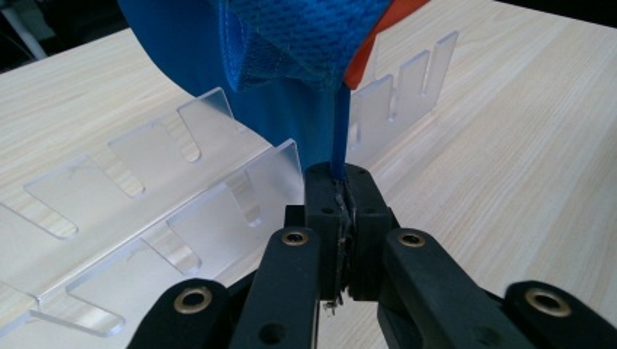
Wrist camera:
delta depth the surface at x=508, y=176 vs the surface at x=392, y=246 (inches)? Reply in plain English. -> Around 5.8 in, I think.
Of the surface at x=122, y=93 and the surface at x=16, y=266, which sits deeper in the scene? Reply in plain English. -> The surface at x=122, y=93 sits farther back.
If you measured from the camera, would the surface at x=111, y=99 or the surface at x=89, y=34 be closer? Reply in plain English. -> The surface at x=111, y=99, by the look of it.
